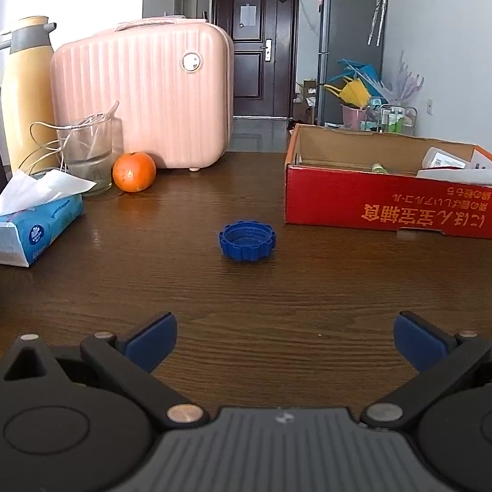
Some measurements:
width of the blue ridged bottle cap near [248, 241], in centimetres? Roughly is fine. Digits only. 5
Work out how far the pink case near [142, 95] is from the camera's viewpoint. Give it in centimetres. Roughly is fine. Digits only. 44
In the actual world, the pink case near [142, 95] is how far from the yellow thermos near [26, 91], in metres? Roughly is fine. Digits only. 0.24
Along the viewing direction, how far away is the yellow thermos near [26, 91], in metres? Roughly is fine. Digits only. 0.43
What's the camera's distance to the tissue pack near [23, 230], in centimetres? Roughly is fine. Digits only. 27
